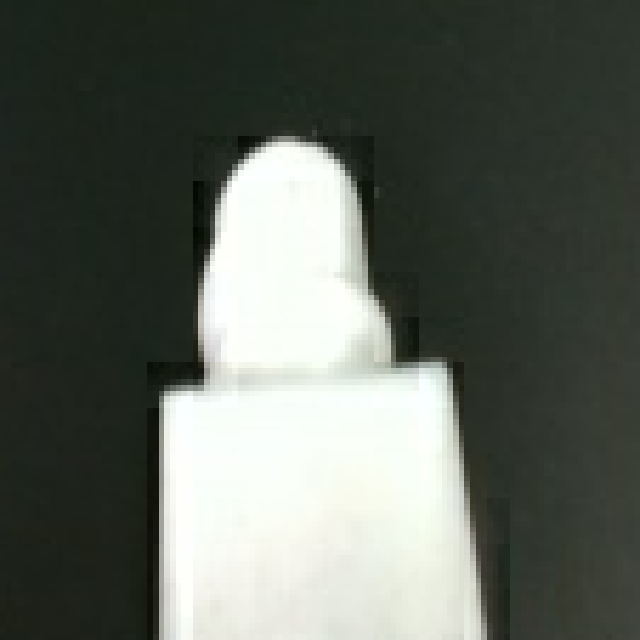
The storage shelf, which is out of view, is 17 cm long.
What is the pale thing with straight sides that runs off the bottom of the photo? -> A white block or bar
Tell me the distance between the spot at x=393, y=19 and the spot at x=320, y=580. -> roughly 0.090 m
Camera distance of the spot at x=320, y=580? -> It's roughly 0.083 m from the lens.
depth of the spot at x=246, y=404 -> 0.090 m, roughly.
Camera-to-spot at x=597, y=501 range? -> The spot at x=597, y=501 sits about 0.125 m away.
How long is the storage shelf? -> 17 cm
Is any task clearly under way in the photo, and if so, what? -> No clear task visible
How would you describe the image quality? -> The image is blurry and low in detail, with the brightest areas washed out.
